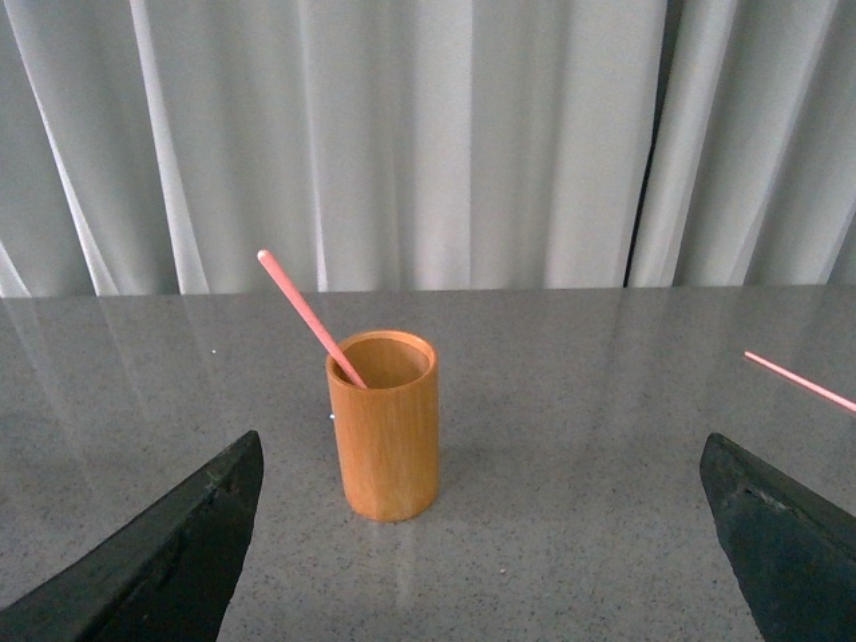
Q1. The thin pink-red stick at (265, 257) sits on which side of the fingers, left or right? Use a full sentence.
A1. To center on the thin pink-red stick at (265, 257), the arm must translate left.

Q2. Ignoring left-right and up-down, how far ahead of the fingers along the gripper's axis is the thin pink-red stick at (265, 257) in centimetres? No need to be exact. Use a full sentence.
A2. The forward offset of the thin pink-red stick at (265, 257) from the gripper's fingertips along the approach axis is 21 centimeters.

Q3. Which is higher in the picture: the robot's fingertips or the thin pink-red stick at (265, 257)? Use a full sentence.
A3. In the picture, the thin pink-red stick at (265, 257) appears higher than the robot's fingertips.

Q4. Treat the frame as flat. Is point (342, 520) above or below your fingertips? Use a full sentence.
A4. Point (342, 520) appears below the fingertips in the frame.

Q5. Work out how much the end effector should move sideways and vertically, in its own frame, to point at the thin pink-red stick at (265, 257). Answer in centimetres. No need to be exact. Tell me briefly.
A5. The gripper should go 10 centimeters left and 5 centimeters down.

